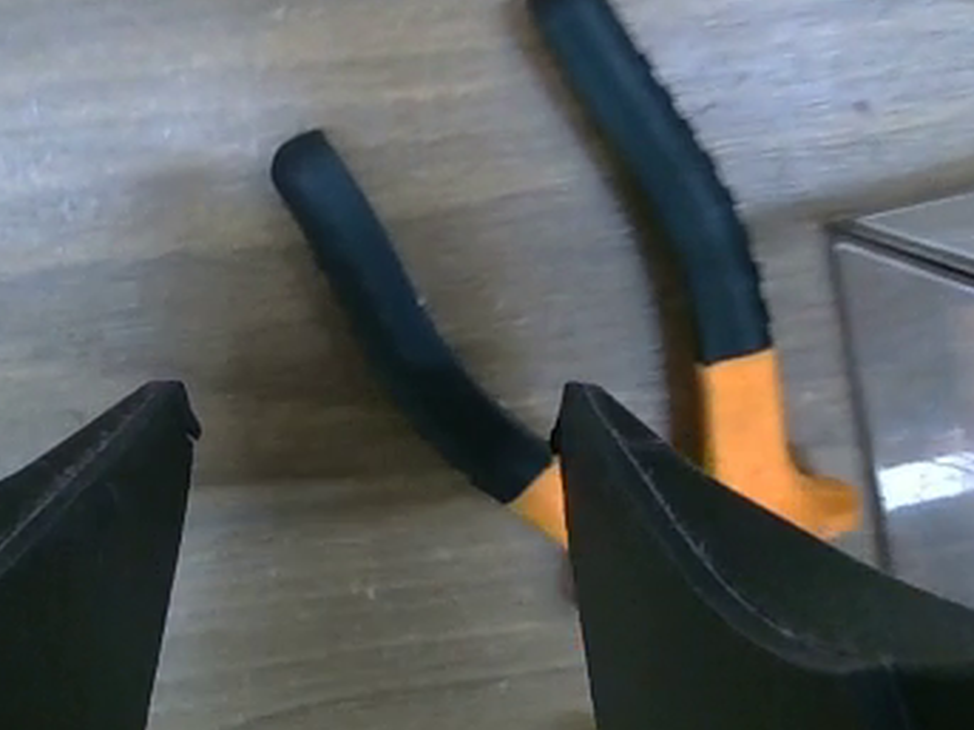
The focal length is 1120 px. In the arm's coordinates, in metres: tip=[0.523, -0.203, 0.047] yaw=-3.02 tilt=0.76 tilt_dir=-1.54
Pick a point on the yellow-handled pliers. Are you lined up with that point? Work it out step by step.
Yellow-handled pliers: at (495, 450)
Where the gripper would land if lowered straight down: (363, 380)
Offset right in the picture ≈ 0.020 m
Offset up in the picture ≈ -0.010 m
Picture right, in the arm's axes = (cos(yaw), sin(yaw)) = (cos(-3.02), sin(-3.02)) = (-0.993, -0.121)
Picture up, in the arm's axes = (-sin(yaw), cos(yaw)) = (0.121, -0.993)
Move = offset right × picture right + offset up × picture up = 0.020 × (-0.993, -0.121) + (-0.010) × (0.121, -0.993) = (-0.021, 0.008) m
Target = tip + move = (0.523, -0.203) + (-0.021, 0.008) = (0.502, -0.195) m
Length of the move = √((-0.021)² + 0.008²) = 0.022 m
Lined up (within 0.02 m)? 0.022 ≥ 0.02, so no
